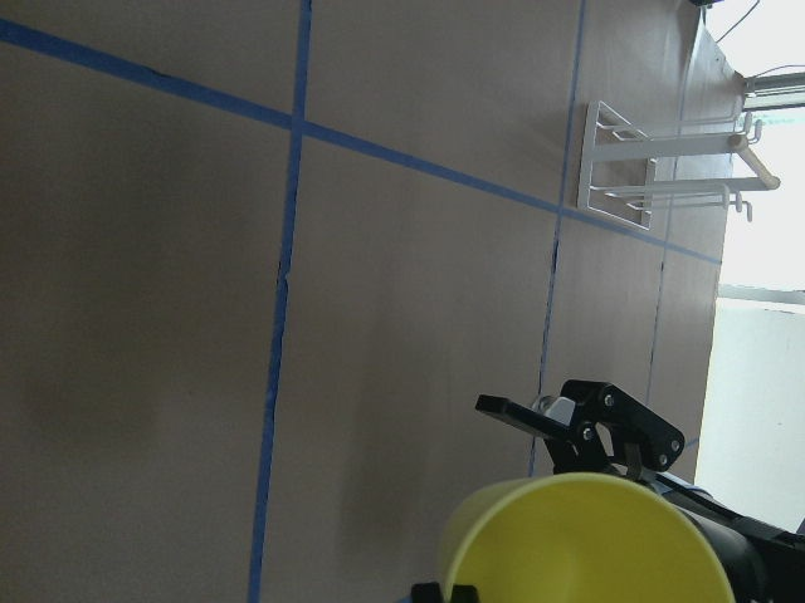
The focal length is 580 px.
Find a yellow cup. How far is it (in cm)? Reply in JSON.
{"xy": [571, 537], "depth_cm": 24.4}
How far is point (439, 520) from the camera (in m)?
0.57
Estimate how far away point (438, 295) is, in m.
0.53
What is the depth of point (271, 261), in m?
0.39
